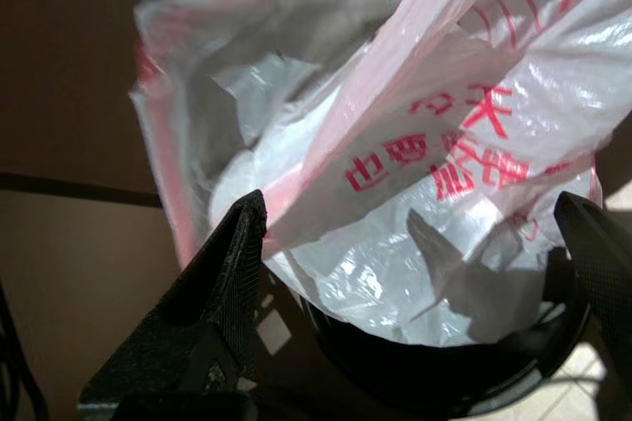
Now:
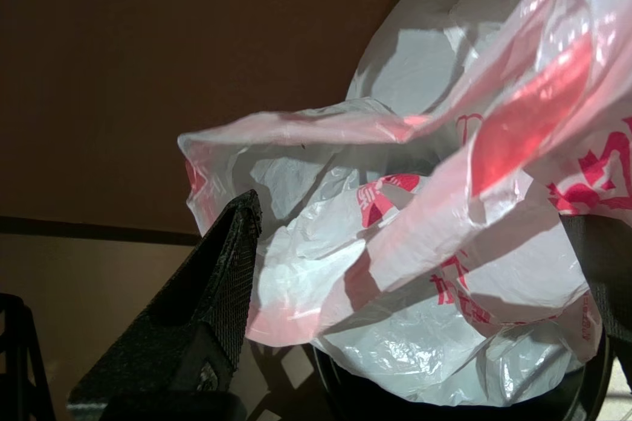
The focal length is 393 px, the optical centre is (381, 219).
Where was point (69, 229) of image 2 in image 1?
[30, 185]
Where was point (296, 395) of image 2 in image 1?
[273, 362]
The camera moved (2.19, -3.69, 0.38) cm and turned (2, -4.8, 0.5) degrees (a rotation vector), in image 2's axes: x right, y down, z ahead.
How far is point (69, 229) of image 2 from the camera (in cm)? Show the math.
Same point in image 1: (30, 185)
Lens distortion: small
Without the rotation = (30, 185) rotated by (-2, 4.8, -0.5) degrees = (86, 203)
Shift in y = 203 - 229 = -26 px
Pixels from centre = 203 - 219 = -16 px
Depth = (focal length × move down - pixels from centre × move ahead) / shift = (393 × (-3.69) - (-16) × 0.38) / (-26) = (-1450.17 - (-6.08)) / (-26) = -1444.09 / (-26) = 55.5 cm
